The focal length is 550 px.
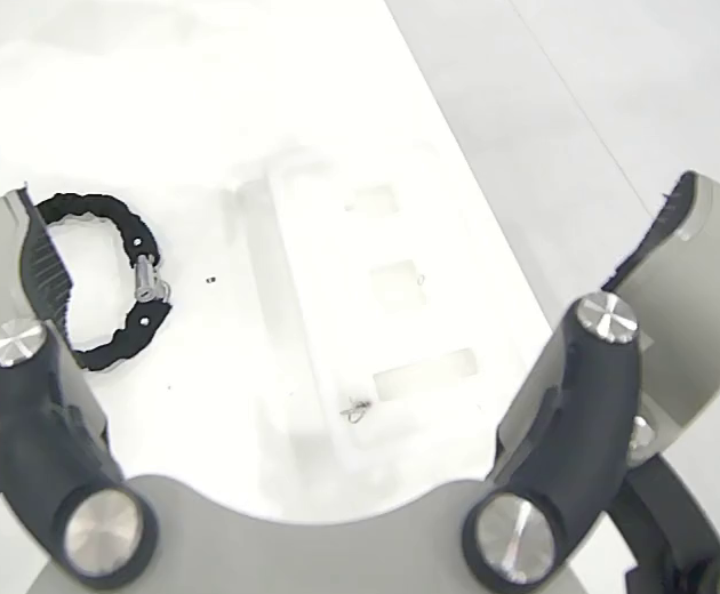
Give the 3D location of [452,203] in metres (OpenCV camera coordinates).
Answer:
(0.091, -0.094, 0.563)

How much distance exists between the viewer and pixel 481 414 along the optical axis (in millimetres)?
523

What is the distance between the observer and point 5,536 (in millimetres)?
482

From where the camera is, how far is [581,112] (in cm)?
137.4

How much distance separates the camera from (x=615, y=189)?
52.17 inches

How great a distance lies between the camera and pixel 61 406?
0.081 metres

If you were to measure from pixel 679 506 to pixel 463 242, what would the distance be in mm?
476

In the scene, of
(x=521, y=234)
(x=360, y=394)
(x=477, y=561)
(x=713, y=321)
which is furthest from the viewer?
(x=521, y=234)

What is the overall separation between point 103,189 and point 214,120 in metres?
0.140

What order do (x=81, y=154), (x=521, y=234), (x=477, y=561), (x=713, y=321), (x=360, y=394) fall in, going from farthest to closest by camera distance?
(x=521, y=234) → (x=81, y=154) → (x=360, y=394) → (x=713, y=321) → (x=477, y=561)

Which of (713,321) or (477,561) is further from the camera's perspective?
(713,321)

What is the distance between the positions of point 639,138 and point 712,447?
0.718 meters

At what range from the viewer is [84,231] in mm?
548

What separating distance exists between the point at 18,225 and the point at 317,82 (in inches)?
22.10

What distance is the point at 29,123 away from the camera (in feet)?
1.855

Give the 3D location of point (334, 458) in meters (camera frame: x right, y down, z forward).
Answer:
(-0.026, 0.140, 0.530)

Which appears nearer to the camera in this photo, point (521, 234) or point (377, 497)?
point (377, 497)

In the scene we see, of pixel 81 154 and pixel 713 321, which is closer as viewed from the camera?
pixel 713 321

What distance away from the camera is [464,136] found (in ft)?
4.315

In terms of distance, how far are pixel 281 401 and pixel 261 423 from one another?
2.5cm

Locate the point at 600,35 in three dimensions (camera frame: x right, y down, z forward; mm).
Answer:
(689, -729, 1455)

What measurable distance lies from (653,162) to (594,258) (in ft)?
1.098

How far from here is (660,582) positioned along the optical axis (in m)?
0.089
